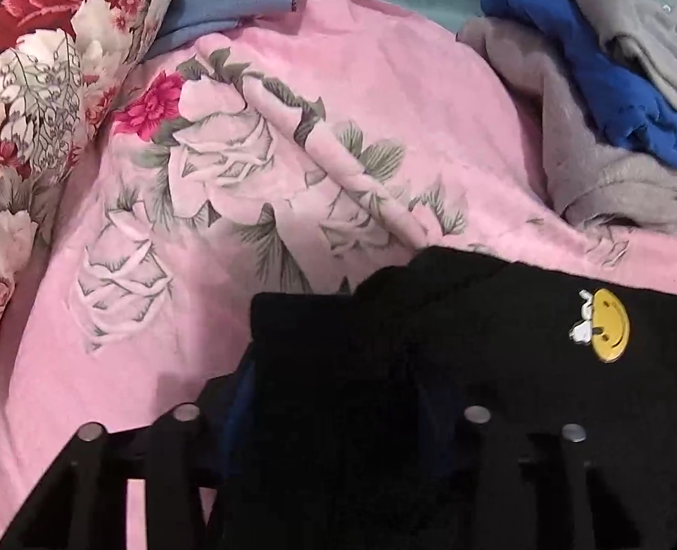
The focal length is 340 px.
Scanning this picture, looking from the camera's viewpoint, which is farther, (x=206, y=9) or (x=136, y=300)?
(x=206, y=9)

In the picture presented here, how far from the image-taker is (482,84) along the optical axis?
0.209 meters

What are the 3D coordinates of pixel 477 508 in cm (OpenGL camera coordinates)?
(2.7, -4.5, -5.0)

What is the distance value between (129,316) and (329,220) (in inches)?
4.06

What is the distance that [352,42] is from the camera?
206mm

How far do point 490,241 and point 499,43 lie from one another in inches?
6.98

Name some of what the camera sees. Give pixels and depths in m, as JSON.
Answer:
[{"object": "pink floral blanket", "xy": [275, 161], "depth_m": 0.169}]

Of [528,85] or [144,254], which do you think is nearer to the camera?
[144,254]

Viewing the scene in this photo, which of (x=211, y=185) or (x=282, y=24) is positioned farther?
(x=282, y=24)

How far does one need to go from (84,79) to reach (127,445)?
0.184 metres

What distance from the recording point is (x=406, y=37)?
0.219 metres

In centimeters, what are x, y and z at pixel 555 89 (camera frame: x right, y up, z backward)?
(13.6, 11.3, -15.4)

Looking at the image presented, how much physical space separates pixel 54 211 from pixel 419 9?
0.374m

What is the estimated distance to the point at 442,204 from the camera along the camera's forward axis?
0.167m

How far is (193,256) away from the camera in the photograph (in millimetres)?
141

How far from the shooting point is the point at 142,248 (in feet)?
0.456

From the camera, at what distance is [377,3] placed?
0.226 meters

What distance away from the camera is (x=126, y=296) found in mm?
130
